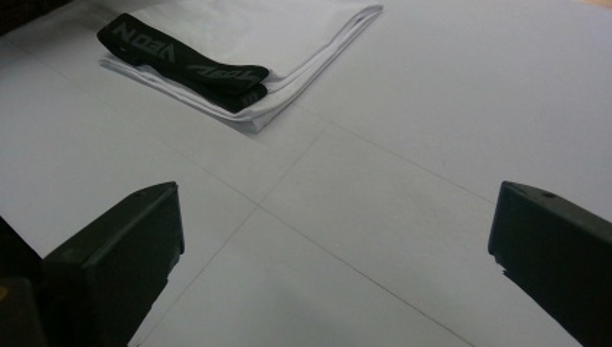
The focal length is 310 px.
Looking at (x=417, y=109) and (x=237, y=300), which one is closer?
(x=237, y=300)

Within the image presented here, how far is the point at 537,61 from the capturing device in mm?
293

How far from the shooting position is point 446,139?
0.246m

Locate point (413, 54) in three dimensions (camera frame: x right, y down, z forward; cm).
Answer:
(10.5, -11.5, 30.2)

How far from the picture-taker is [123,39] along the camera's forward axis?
28.1 cm

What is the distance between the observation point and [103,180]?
23.1 centimetres

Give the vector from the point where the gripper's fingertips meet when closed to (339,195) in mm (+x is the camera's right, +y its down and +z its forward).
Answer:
(15, 9, 108)

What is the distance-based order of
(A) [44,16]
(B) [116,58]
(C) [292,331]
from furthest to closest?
(A) [44,16] → (B) [116,58] → (C) [292,331]

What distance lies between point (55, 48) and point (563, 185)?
18.45 inches

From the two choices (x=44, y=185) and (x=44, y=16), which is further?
(x=44, y=16)

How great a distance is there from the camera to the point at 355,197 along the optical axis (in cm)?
22.0

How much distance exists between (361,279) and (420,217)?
60 mm

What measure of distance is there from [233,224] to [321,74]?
0.530 feet

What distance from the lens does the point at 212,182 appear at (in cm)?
22.8

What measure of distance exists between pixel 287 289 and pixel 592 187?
0.735 ft

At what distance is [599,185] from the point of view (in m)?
0.221

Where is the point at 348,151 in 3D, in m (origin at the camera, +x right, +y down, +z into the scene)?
(0.033, -0.017, 0.241)

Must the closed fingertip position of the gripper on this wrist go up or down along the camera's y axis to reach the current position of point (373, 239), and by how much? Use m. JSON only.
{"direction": "down", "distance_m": 0.036}

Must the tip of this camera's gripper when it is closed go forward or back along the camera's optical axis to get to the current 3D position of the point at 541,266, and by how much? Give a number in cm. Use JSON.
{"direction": "back", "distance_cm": 3.6}

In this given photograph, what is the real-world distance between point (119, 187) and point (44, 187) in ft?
0.183

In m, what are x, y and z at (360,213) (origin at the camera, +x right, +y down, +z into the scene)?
(0.037, 0.027, 0.213)

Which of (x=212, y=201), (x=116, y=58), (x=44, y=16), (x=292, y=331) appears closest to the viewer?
(x=292, y=331)

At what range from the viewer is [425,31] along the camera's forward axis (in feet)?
1.056

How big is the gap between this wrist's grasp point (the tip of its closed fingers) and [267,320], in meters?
0.106

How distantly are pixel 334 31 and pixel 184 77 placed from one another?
0.516ft

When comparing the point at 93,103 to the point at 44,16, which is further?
the point at 44,16

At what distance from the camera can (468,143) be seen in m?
0.243
